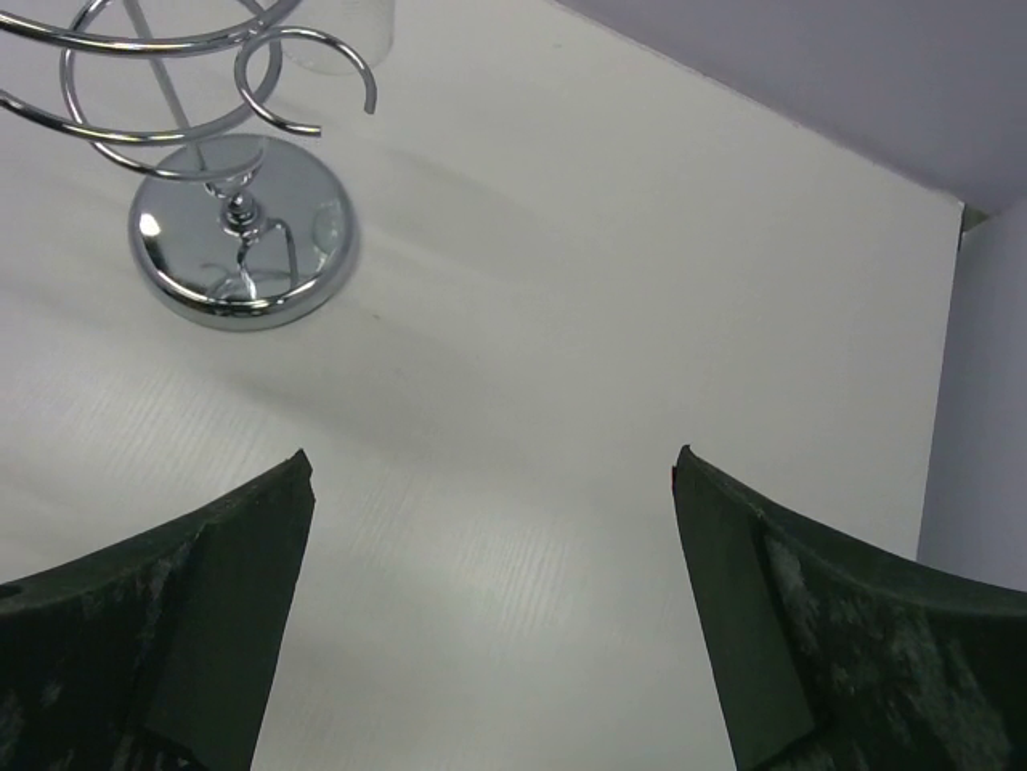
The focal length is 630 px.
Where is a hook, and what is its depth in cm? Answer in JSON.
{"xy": [300, 32], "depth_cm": 22.2}
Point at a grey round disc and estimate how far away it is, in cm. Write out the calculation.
Location: (183, 244)
Edge pixels: (156, 291), (336, 176)
Apparent size = √((336 - 156)² + (291 - 176)²) = 214 px
Actual size ≈ 14.3 cm
Distance from the camera = focal length × actual size / apparent size = 630 × 14.3 / 214 = 42.1 cm
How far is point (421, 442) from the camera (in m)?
0.418
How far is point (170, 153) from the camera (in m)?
0.441
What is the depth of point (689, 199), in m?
0.529
